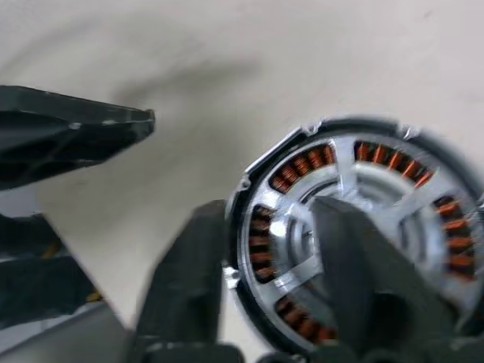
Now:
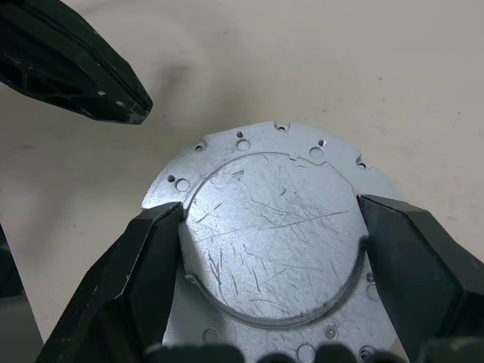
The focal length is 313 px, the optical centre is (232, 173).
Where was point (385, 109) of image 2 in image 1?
[374, 73]
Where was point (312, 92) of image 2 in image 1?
[300, 81]
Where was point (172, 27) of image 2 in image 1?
[151, 62]
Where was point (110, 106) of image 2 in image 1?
moved
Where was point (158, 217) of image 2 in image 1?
on the gripper
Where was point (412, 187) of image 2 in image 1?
hidden
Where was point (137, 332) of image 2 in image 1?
on the gripper
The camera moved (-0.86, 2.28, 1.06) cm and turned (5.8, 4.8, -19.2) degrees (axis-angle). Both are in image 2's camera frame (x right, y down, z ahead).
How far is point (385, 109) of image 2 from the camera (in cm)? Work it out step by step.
Same point in image 1: (374, 73)
Lens distortion: small
Corrected for the turn = (374, 73) rotated by (-5.8, -4.8, 19.2) degrees = (360, 154)
Parallax in y = 154 − 109 = 45 px
Pixels from centre = 154 − 173 = -19 px
Depth = (focal length × move down − pixels from centre × move ahead) / parallax = (313 × 2.28 − (-19) × 1.06) / 45 = (713.64 − (-20.14)) / 45 = 733.78 / 45 = 16.3 cm
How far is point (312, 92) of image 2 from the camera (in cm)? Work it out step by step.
Same point in image 1: (300, 81)
Lens distortion: small
Corrected for the turn = (300, 81) rotated by (-5.8, -4.8, 19.2) degrees = (293, 137)
Parallax in y = 137 − 92 = 45 px
Pixels from centre = 137 − 173 = -36 px
Depth = (focal length × move down − pixels from centre × move ahead) / parallax = (313 × 2.28 − (-36) × 1.06) / 45 = (713.64 − (-38.16)) / 45 = 751.8 / 45 = 16.7 cm
